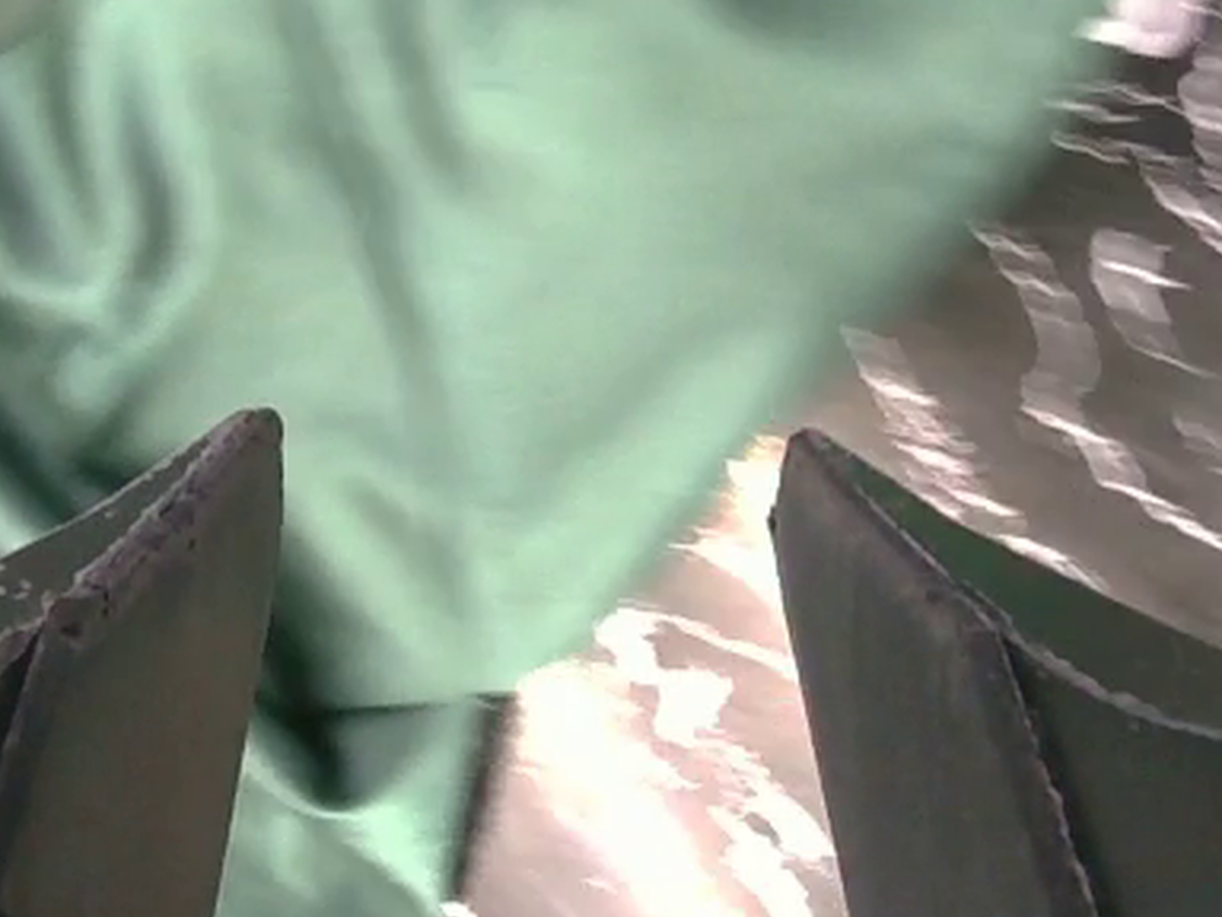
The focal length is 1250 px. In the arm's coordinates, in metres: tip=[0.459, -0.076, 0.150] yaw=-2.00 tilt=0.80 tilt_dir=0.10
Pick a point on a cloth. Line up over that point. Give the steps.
Cloth: at (475, 87)
Spot straight below the gripper: (819, 259)
Offset right in the image ≈ -0.083 m
Offset up in the image ≈ 0.036 m
Image right, in the arm's axes = (cos(yaw), sin(yaw)) = (cos(-2.00), sin(-2.00)) = (-0.416, -0.909)
Image up, in the arm's axes = (-sin(yaw), cos(yaw)) = (0.909, -0.416)
Move = offset right · image right + offset up · image up = -0.083 · (-0.416, -0.909) + 0.036 · (0.909, -0.416) = (0.067, 0.060) m
Goal = tip + move = (0.459, -0.076) + (0.067, 0.060) = (0.526, -0.016) m
Length of the move = √(0.067² + 0.060²) = 0.090 m
Lined up before the move (within 0.02 m)? 0.090 ≥ 0.02, so no
